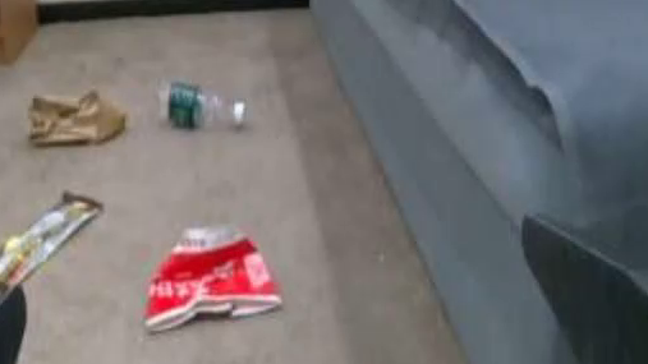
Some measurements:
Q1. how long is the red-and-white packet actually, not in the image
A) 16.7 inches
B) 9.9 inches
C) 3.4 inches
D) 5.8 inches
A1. D

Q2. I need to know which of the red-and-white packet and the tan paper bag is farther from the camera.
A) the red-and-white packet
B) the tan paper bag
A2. B

